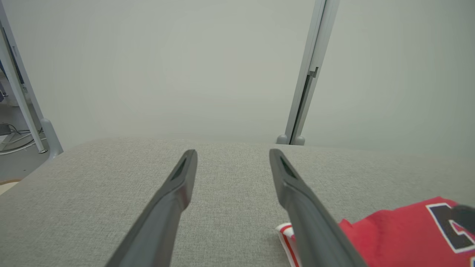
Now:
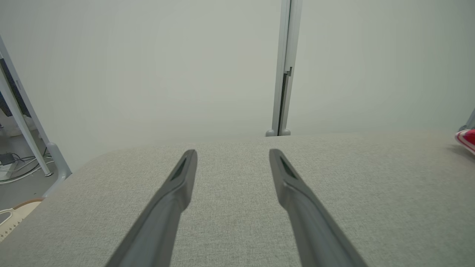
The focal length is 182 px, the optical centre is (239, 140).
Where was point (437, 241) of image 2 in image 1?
out of view
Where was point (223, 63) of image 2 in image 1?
[241, 53]
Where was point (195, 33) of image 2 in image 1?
[213, 15]
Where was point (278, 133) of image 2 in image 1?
[291, 140]
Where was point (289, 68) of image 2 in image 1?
[315, 68]
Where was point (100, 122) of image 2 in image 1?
[99, 103]
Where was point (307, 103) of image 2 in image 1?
[328, 110]
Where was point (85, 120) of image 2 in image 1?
[83, 99]
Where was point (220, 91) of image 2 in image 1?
[233, 85]
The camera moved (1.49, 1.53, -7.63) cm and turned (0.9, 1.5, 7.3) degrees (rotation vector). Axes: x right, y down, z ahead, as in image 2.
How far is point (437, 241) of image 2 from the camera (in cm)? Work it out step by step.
Same point in image 1: out of view, so can't triangulate
Depth by eye ≈ 20.9 cm
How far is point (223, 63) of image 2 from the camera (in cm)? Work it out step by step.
Same point in image 1: (241, 53)
Lens distortion: small
With the camera's turn undone = (241, 53) rotated by (-0.9, -1.5, -7.3) degrees = (225, 57)
Disparity in y = 57 - 63 = -6 px, too small to triangulate
Depth by eye ≈ 68.6 cm
